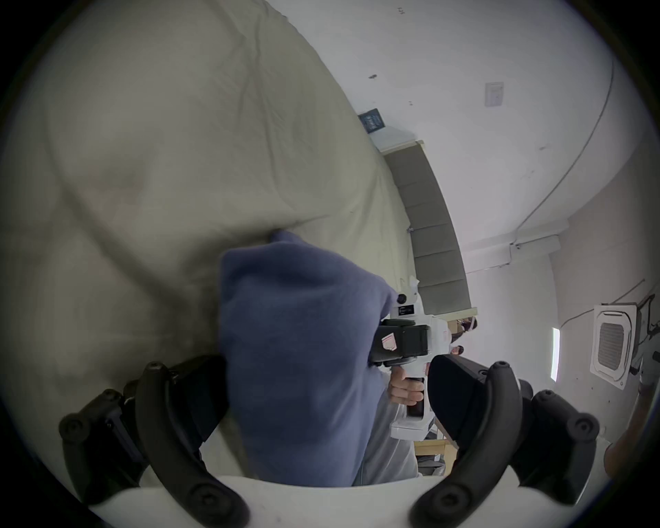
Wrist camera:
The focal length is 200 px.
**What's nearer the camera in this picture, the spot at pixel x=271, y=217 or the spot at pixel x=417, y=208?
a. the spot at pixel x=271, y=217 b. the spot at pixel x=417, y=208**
a.

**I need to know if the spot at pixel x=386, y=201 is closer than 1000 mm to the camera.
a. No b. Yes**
b.

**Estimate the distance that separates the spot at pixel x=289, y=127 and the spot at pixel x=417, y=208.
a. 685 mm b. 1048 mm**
b.

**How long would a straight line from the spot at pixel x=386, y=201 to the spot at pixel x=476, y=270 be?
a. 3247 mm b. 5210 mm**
a.

